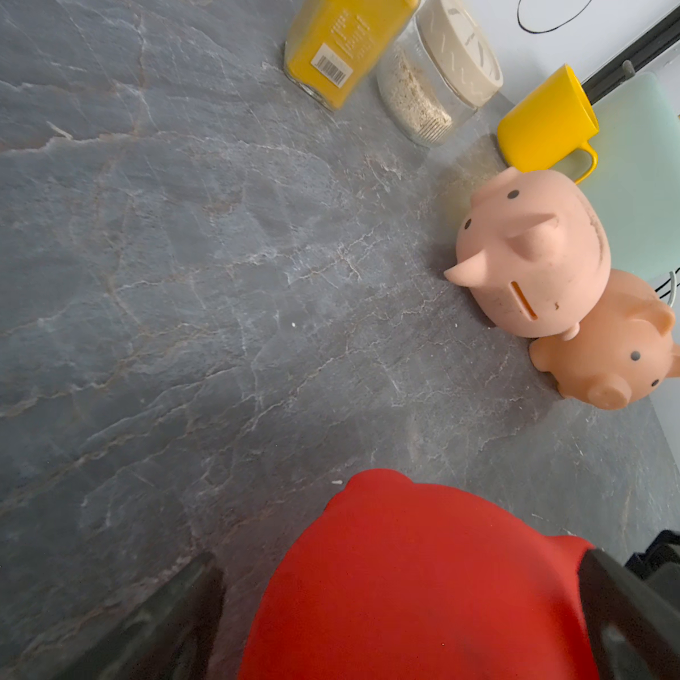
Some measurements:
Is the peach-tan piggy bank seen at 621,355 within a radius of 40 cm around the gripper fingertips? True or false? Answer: true
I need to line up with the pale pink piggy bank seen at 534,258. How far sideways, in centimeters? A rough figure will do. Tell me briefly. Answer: Estimate: 9 cm right.
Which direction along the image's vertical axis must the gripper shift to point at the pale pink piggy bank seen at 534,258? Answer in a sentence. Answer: It has to go up to point at the pale pink piggy bank seen at 534,258.
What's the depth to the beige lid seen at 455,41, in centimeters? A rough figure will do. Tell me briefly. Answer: 26 cm, roughly.
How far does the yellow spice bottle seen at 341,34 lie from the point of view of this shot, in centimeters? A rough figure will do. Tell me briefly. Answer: Its depth is about 22 cm.
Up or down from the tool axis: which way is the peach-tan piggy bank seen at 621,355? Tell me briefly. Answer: The gripper should go down.
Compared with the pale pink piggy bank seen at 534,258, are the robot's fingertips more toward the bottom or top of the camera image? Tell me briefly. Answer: The robot's fingertips are closer to the bottom edge than the pale pink piggy bank seen at 534,258.
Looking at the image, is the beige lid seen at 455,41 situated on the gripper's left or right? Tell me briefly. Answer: From what I can see, right.
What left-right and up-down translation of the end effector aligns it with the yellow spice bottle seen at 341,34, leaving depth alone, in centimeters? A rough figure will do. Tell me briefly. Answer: Move 3 cm left and 14 cm up.
